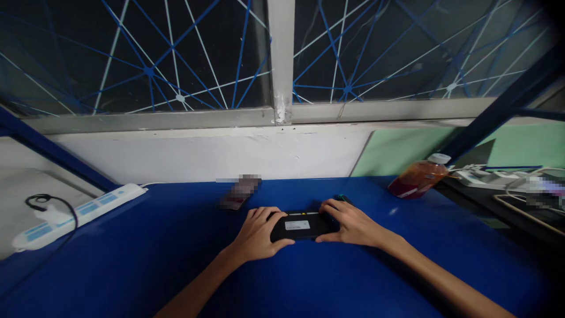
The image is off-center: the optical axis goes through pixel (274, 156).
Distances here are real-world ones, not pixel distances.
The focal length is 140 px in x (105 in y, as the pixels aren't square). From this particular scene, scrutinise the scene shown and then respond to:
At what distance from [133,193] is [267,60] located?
2.149 feet

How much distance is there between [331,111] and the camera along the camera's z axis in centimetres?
44.0

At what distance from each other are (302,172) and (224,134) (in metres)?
0.307

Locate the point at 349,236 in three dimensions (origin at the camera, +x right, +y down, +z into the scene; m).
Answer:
(0.144, 0.206, 0.262)

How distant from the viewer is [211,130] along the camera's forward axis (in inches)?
16.23

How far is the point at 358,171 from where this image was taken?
1.649 ft

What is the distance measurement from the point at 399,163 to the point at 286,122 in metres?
0.438

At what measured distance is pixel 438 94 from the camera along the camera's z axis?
0.420 m

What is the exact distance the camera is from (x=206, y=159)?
1.355 feet

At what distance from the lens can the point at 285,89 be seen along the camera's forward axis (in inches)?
14.01

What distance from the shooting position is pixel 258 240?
261 mm

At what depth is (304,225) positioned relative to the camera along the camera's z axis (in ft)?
1.047

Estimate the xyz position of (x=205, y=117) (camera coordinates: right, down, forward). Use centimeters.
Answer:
(-21.1, -15.2, 41.0)

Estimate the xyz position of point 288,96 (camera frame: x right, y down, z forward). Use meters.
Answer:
(0.037, -0.213, 0.370)

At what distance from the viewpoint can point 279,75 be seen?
0.332 metres

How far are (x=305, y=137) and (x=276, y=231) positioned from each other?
314 mm

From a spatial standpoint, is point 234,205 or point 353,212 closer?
point 353,212

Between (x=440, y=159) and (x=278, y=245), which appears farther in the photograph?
(x=440, y=159)

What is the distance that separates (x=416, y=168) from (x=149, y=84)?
748 mm

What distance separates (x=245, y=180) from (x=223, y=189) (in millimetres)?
75
